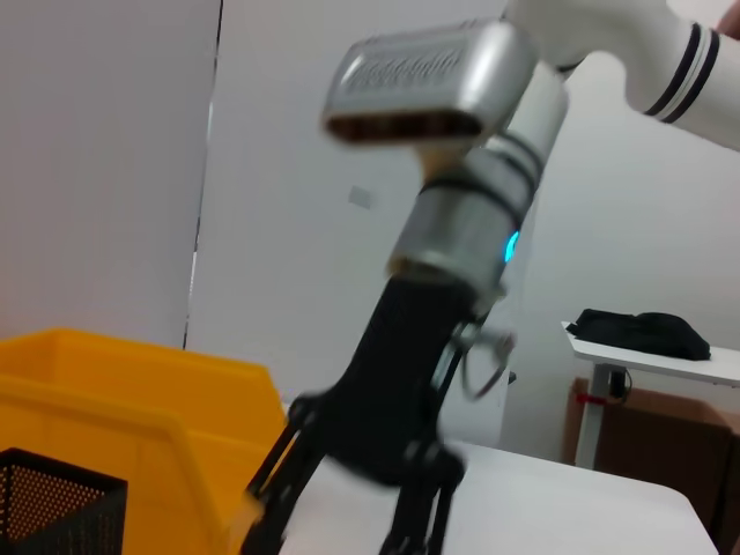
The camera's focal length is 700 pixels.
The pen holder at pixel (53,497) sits 35 cm from the camera.
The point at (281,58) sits 85 cm from the camera.
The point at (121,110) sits 69 cm from the camera.
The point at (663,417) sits 230 cm from the camera.
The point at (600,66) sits 256 cm from the camera.
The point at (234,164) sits 87 cm from the camera.
